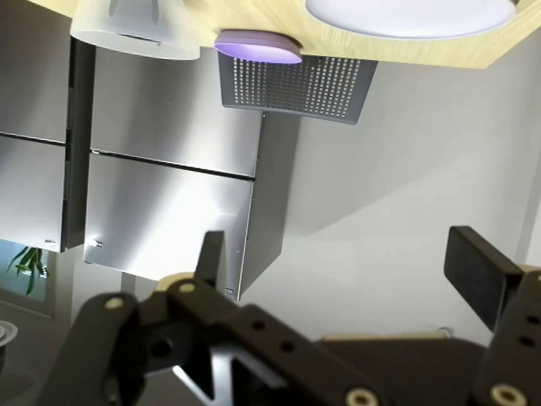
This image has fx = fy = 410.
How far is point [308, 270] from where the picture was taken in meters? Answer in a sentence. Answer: Looking through the camera, point [308, 270] is about 2.66 m away.
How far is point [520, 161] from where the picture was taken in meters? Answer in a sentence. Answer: Looking through the camera, point [520, 161] is about 2.26 m away.
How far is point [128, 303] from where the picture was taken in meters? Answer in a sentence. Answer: Looking through the camera, point [128, 303] is about 0.11 m away.
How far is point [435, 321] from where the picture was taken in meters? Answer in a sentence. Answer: Looking through the camera, point [435, 321] is about 2.51 m away.
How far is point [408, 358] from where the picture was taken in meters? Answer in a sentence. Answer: Looking through the camera, point [408, 358] is about 0.09 m away.
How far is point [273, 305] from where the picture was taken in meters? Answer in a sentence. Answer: Looking through the camera, point [273, 305] is about 2.77 m away.
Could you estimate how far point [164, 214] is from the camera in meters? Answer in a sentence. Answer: From the lens, point [164, 214] is about 1.97 m away.
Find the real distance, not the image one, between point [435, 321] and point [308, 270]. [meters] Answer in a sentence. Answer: Point [435, 321] and point [308, 270] sit about 0.81 m from each other.
